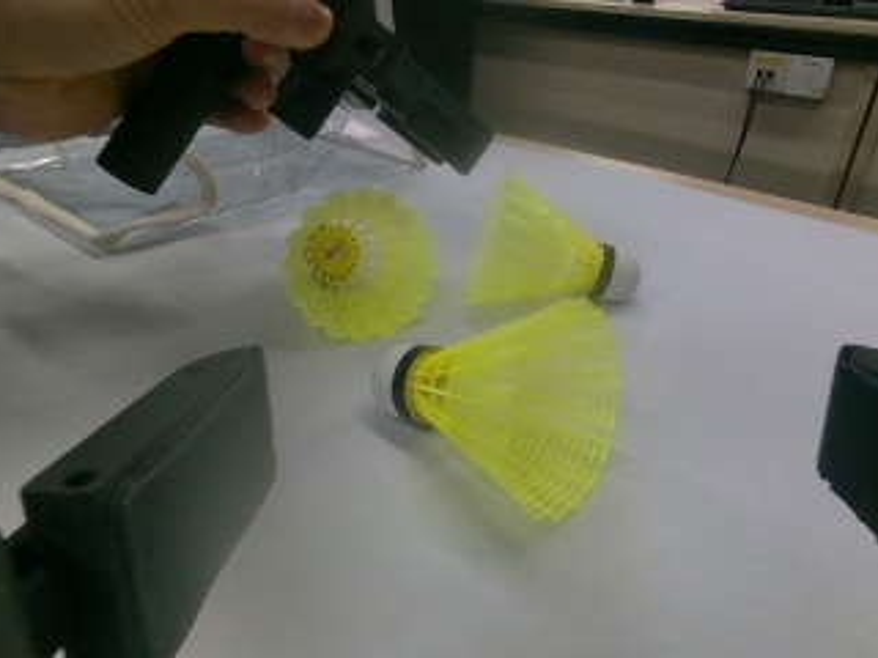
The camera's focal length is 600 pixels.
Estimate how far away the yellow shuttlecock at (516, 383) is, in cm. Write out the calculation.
Real span ≈ 5.7 cm
Opposite edges: (465, 453), (579, 299)
Span in the image = √((579 - 465)² + (453 - 299)²) = 192 px
Distance from the camera = focal length · real span / span in the image = 600 · 5.7 / 192 = 17.8 cm
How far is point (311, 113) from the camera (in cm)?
26.1
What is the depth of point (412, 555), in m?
0.165
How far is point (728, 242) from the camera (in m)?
0.364
